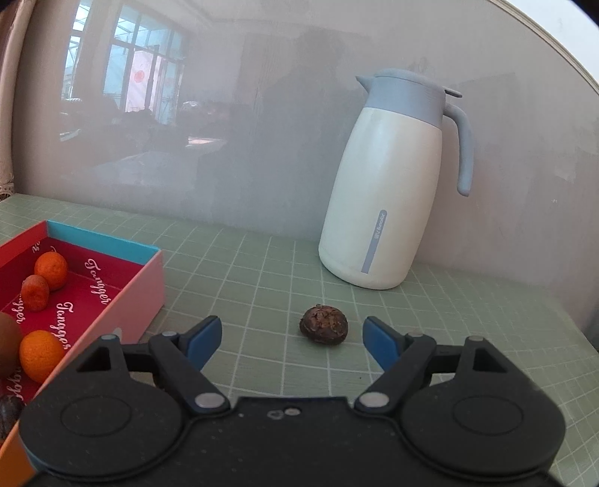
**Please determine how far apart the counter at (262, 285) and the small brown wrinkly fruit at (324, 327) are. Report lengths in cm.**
9.5

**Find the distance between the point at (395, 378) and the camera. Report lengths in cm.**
6.4

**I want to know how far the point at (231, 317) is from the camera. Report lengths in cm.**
23.5

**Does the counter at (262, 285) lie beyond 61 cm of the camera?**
no

